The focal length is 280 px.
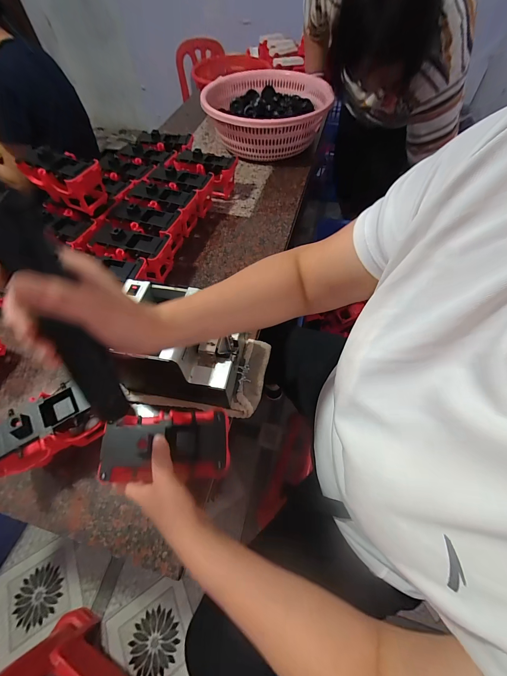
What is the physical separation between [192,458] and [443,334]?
293mm

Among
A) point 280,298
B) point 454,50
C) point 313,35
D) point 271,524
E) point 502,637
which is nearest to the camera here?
point 502,637

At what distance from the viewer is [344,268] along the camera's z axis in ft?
0.997

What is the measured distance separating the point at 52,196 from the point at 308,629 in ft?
2.735

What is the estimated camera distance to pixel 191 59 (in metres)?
1.704

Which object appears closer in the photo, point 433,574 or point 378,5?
point 433,574

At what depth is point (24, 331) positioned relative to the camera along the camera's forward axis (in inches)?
7.77

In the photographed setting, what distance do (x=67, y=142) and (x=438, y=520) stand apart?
1394 mm

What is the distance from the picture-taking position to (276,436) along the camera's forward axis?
1069mm

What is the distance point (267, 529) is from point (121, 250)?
1.938 feet

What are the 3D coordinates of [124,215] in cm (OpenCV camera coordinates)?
(-27.5, -26.0, 60.3)

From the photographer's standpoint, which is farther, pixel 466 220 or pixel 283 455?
pixel 283 455

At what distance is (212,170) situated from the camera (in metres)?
0.723

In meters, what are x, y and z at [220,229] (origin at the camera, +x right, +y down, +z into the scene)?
(-0.085, -0.274, 0.717)

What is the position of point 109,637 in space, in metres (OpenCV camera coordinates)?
(-0.403, 0.838, 0.791)

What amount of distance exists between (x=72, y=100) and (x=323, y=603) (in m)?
1.468

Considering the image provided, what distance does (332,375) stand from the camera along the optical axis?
501mm

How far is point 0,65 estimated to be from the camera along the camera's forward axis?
0.788 m

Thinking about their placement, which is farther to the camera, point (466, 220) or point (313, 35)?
point (313, 35)

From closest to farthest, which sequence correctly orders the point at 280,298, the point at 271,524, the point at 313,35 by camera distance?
the point at 280,298
the point at 271,524
the point at 313,35

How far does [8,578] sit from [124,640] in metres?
0.410

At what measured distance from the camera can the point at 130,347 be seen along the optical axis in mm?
241

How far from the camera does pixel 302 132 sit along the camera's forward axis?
79.3 centimetres
